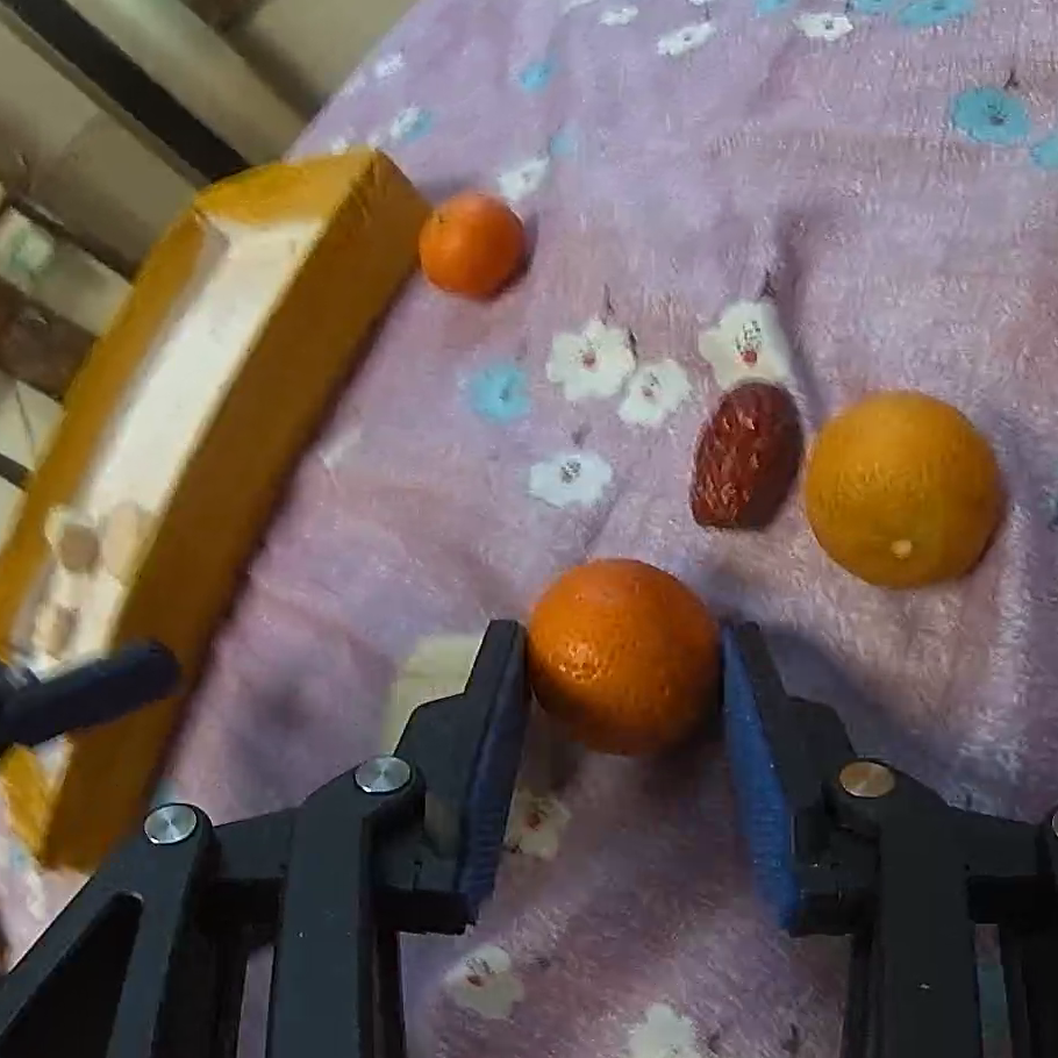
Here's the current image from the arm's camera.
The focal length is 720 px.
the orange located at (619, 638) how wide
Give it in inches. around 1.2 inches
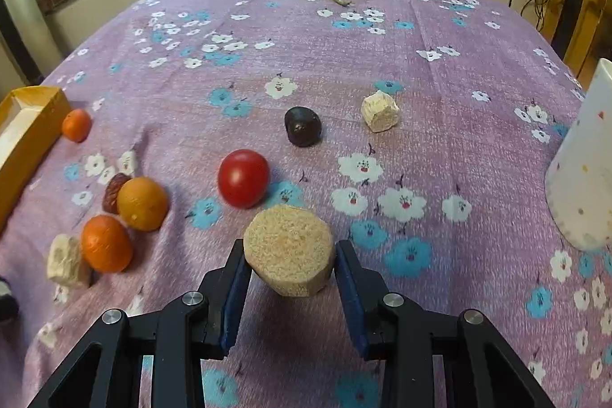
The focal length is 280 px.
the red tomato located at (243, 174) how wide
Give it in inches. around 1.1 inches
